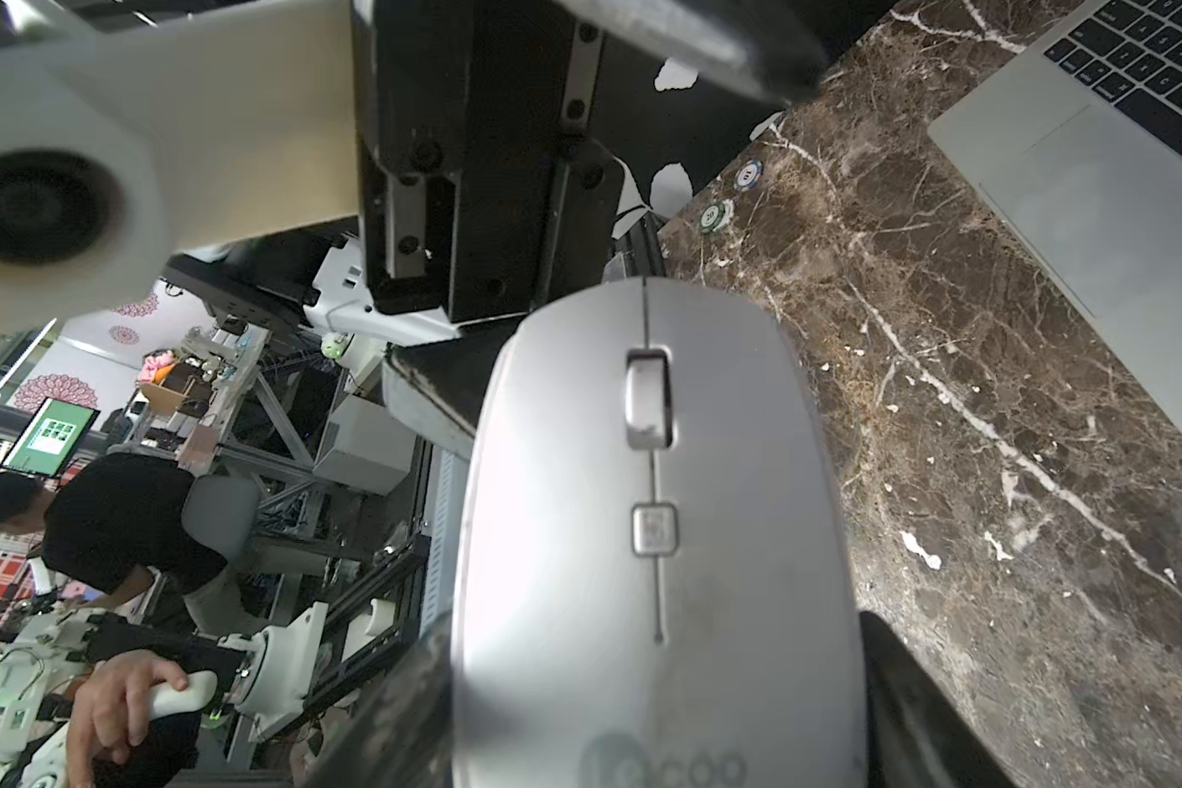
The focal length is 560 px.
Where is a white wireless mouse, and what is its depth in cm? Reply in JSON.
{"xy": [656, 630], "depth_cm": 8.1}
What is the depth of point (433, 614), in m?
0.734
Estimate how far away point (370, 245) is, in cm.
13.5
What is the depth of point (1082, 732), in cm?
27.6
